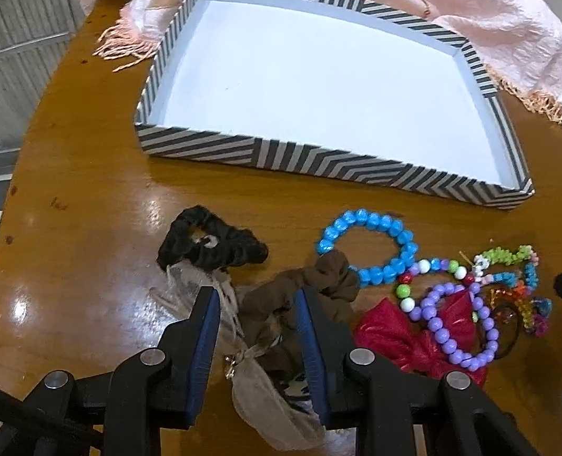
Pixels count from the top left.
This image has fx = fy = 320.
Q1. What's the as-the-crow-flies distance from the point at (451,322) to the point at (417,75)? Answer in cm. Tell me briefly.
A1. My estimate is 26 cm.

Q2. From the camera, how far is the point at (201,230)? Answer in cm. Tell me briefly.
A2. The camera is 19 cm from the point at (201,230).

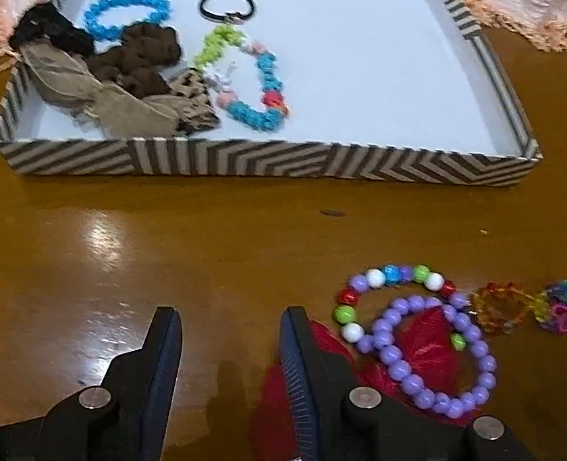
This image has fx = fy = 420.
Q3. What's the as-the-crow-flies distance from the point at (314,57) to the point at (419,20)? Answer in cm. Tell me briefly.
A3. My estimate is 13 cm.

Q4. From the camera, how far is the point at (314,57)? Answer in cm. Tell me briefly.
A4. The camera is 28 cm from the point at (314,57).

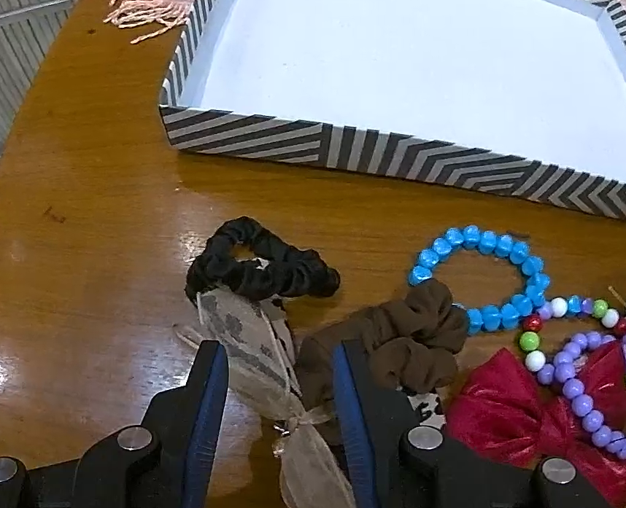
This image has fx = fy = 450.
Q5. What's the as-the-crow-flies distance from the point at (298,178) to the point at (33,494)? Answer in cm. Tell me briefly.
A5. My estimate is 19 cm.

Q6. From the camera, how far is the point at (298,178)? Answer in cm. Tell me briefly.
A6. The camera is 22 cm from the point at (298,178).

